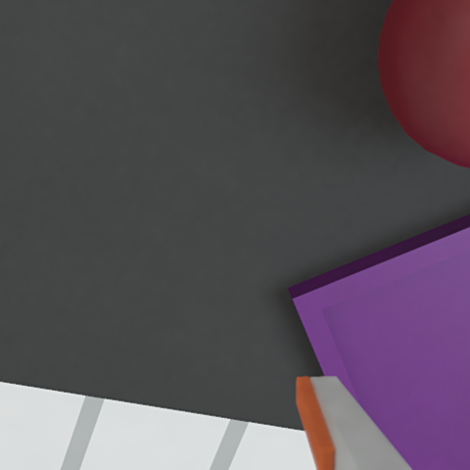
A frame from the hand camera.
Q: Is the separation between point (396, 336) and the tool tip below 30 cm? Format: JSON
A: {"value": true}
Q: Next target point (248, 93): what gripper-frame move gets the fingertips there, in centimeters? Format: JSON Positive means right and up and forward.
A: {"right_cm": 2.7, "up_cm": 4.6, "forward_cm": 11.2}
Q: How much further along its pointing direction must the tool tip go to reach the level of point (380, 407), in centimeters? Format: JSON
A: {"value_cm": 11.3}
